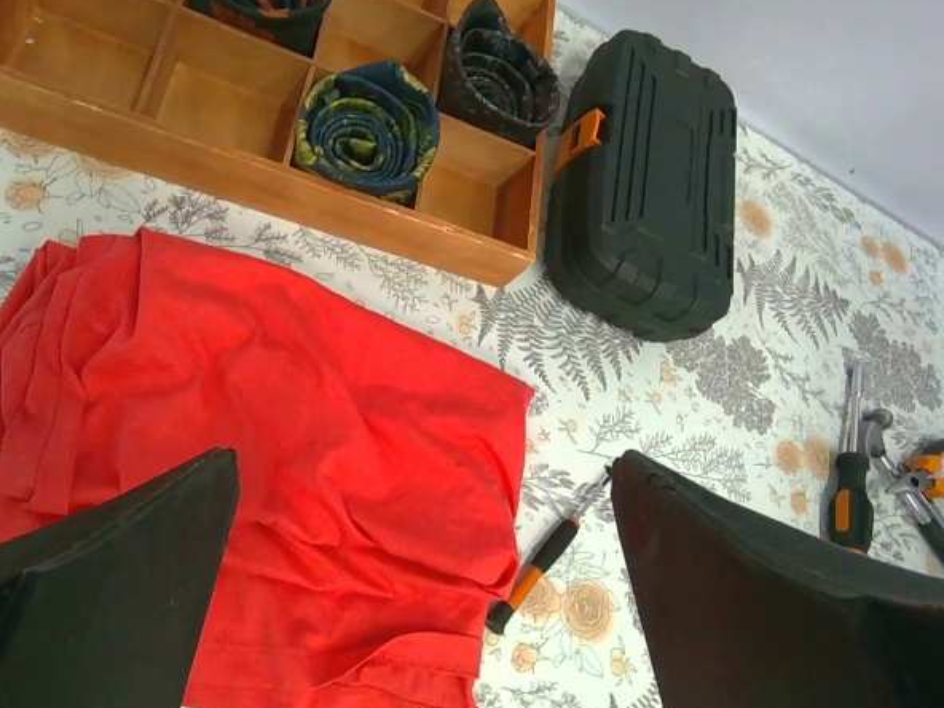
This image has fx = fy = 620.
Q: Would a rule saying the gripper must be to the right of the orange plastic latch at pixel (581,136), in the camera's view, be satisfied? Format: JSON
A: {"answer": "no"}
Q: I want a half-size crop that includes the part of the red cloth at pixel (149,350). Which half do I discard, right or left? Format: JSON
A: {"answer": "right"}
